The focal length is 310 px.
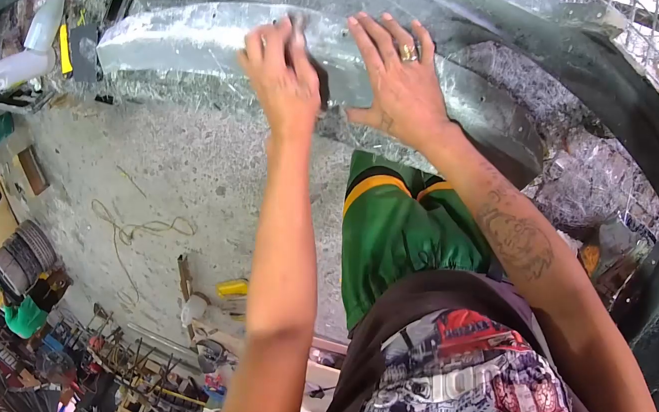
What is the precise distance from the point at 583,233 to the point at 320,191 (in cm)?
114.9

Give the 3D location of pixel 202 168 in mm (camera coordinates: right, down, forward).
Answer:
(-670, -206, 1530)

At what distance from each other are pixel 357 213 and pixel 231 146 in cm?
102.0

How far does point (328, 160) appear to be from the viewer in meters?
1.36

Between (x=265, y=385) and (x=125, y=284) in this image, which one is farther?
(x=125, y=284)

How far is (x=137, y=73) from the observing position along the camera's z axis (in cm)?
48.3

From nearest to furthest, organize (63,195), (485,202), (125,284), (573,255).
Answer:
(573,255) < (485,202) < (63,195) < (125,284)

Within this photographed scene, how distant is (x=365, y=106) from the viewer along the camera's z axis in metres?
0.37

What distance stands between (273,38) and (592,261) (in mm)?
614

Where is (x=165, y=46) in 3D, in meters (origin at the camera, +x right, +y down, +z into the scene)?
(-0.247, -0.252, 0.378)

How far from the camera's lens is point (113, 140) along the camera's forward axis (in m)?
1.55

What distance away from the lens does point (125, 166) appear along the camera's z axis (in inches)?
64.06

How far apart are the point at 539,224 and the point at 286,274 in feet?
0.90

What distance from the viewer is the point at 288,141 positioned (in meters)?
0.34

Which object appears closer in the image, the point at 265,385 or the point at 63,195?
the point at 265,385

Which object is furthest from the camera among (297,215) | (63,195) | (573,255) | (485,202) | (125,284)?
(125,284)

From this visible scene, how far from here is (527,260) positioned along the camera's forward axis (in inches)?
10.01

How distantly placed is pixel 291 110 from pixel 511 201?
25.7 centimetres

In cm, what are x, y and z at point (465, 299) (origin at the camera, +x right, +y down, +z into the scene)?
(15.1, 10.1, 30.5)

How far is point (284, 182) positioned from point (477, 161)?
0.717 feet

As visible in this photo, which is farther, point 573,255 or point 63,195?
point 63,195

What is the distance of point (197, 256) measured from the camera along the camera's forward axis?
6.289 feet

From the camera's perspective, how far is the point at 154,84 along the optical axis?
0.49m
